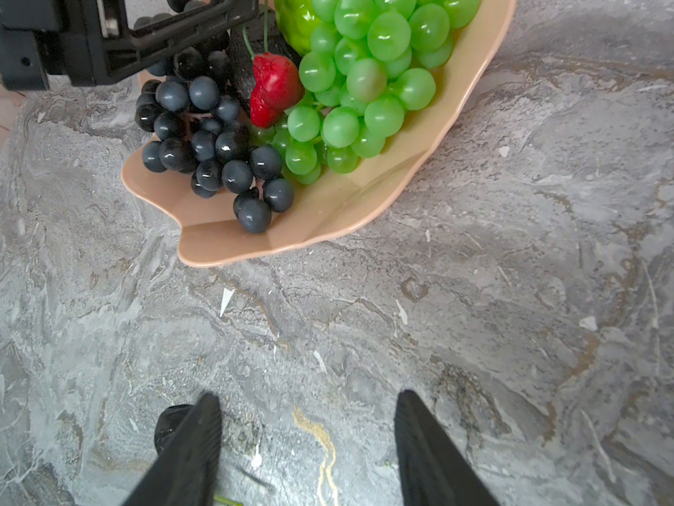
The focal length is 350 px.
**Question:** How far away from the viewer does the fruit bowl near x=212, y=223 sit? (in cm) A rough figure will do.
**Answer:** 21 cm

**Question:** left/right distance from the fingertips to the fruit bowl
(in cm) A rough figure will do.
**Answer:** Left 5 cm

